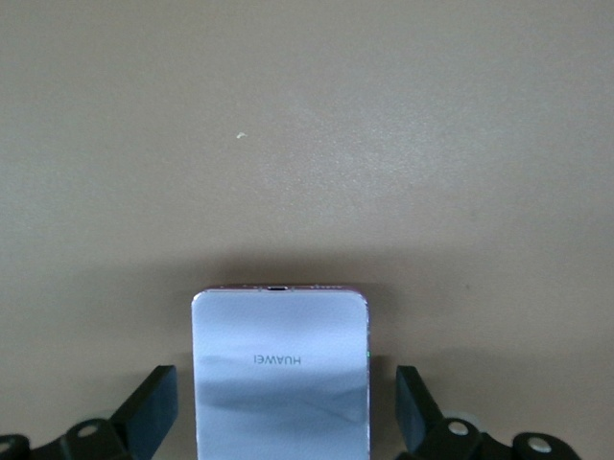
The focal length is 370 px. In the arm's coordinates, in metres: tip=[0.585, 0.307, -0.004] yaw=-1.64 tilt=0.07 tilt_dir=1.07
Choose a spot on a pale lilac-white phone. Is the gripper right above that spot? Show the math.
Pale lilac-white phone: at (280, 375)
Where the gripper would land: (286, 374)
Offset right in the image ~ -0.001 m
Offset up in the image ~ 0.004 m
Image right, in the arm's axes = (cos(yaw), sin(yaw)) = (cos(-1.64), sin(-1.64)) = (-0.069, -0.998)
Image up, in the arm's axes = (-sin(yaw), cos(yaw)) = (0.998, -0.069)
Move = offset right * image right + offset up * image up = -0.001 * (-0.069, -0.998) + 0.004 * (0.998, -0.069) = (0.004, 0.001) m
New position = tip + move = (0.585, 0.307) + (0.004, 0.001) = (0.589, 0.308) m
Distance to move = sqrt(0.004**2 + 0.001**2) = 0.004 m
Lined up (within 0.02 m)? 0.004 < 0.02, so yes
